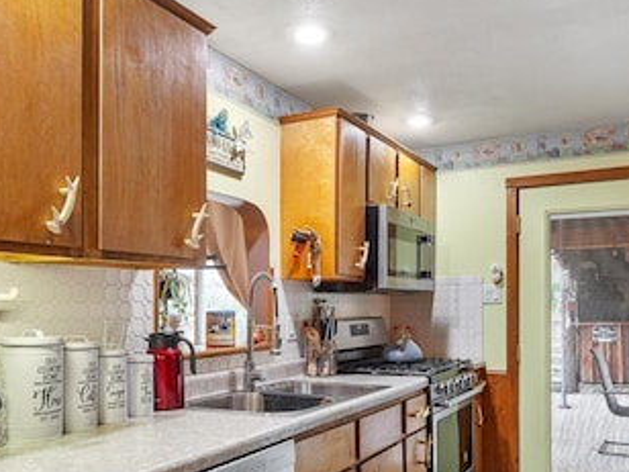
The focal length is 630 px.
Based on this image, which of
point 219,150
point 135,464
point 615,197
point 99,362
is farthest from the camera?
point 615,197

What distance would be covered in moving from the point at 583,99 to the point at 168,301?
2.24 metres

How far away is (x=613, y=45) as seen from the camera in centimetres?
255

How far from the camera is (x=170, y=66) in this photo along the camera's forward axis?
185 centimetres

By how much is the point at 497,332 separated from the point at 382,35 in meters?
2.06

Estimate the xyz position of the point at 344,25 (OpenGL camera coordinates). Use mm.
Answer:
(108, 757, -2382)

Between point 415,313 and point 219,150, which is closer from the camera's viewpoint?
point 219,150

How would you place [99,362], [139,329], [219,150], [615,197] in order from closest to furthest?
[99,362] < [139,329] < [219,150] < [615,197]

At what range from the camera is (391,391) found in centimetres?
250

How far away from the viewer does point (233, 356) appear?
2.59 meters

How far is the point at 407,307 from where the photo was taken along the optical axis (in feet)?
13.4

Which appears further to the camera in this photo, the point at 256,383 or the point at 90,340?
the point at 256,383

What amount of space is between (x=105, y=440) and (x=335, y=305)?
2022mm

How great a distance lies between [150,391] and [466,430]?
84.5 inches

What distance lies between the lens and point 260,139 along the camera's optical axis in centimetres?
287

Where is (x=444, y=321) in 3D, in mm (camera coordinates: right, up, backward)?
(816, -548, -3943)

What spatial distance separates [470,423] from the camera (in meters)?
3.50

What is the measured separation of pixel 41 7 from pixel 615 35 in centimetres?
201

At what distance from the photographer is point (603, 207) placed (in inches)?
140

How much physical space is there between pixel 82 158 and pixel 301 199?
142cm

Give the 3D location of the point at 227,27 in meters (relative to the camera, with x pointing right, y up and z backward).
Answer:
(-0.32, 0.76, -2.41)

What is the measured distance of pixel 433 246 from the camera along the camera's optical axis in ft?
12.6

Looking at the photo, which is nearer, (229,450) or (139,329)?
(229,450)
